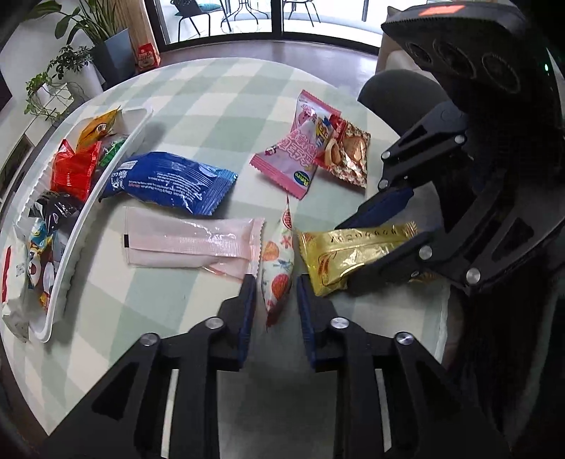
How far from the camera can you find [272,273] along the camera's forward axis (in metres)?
0.132

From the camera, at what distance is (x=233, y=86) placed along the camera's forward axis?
0.965ft

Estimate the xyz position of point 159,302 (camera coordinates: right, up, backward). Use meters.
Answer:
(-0.096, -0.062, -0.152)

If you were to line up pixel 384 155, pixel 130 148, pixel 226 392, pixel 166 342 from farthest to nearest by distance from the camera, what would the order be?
pixel 130 148 → pixel 384 155 → pixel 226 392 → pixel 166 342

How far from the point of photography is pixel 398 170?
0.143 metres

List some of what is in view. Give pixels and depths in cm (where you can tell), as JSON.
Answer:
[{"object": "table", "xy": [219, 88], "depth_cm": 29.4}, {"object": "white tray", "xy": [76, 233]}, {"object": "strawberry-print snack packet", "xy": [278, 268], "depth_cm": 13.3}]

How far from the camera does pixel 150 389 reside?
46 mm

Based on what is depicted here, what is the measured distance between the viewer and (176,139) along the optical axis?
0.237m

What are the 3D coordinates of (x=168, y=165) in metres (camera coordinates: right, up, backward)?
(-0.095, 0.054, -0.172)

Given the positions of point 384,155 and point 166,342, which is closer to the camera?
point 166,342

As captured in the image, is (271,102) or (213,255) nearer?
(213,255)

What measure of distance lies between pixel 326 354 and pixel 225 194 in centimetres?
14.5

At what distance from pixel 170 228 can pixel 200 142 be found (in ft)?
0.404

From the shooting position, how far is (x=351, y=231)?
5.60 inches

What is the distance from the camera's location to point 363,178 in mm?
185

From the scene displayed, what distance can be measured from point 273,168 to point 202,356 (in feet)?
0.516

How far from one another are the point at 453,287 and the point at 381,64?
1.365 meters

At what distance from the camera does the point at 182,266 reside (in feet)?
0.529
